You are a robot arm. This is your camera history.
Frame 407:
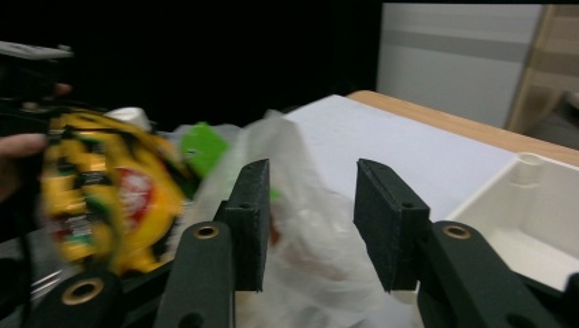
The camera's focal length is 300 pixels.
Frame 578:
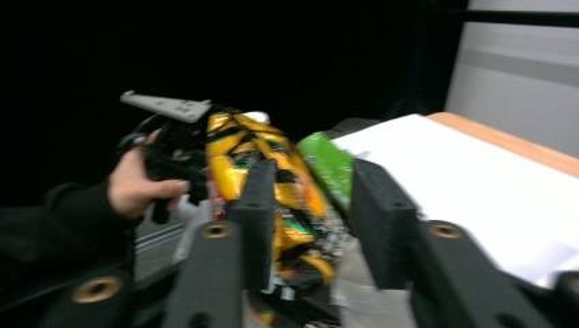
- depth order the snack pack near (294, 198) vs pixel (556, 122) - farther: pixel (556, 122)
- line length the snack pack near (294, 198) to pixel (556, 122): 1.6 m
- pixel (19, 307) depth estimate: 0.3 m
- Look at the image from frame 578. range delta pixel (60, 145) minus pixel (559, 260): 0.8 m
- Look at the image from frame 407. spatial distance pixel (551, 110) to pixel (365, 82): 1.0 m
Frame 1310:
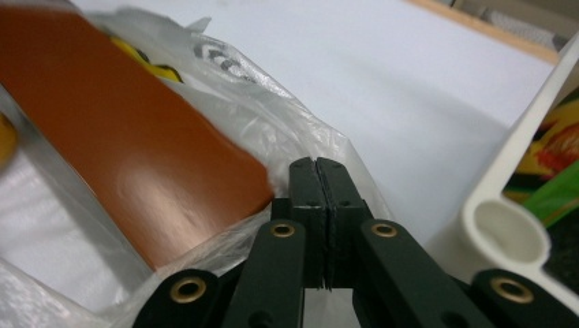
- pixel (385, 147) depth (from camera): 0.2 m
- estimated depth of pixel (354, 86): 0.2 m
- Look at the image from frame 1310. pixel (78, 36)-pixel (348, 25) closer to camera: pixel (78, 36)
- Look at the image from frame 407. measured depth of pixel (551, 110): 1.5 m
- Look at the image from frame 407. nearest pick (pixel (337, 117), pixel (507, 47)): pixel (337, 117)
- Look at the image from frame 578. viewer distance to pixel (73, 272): 0.3 m
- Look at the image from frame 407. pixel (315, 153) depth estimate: 0.5 m
